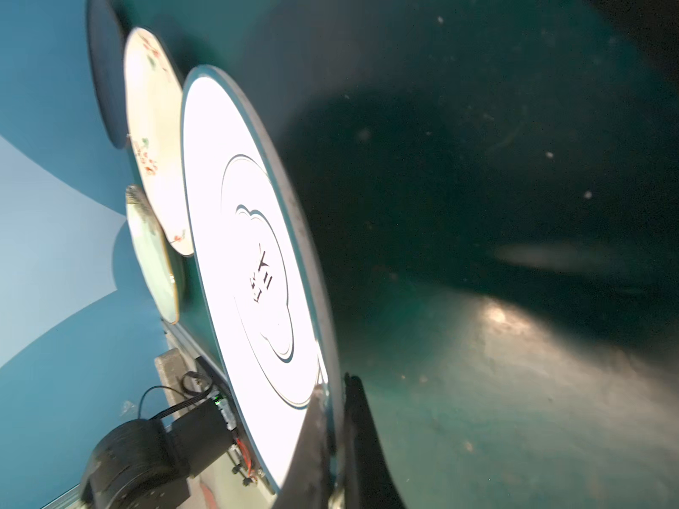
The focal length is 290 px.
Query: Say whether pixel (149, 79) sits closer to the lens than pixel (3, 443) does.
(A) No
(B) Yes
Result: (B)
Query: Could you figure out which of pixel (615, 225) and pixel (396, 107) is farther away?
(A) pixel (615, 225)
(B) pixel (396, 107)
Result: (B)
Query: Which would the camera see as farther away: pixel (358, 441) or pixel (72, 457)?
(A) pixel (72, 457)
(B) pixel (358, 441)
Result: (A)
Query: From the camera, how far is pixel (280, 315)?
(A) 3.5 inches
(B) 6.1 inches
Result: (B)
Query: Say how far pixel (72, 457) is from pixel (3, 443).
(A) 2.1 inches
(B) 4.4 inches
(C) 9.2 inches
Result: (B)
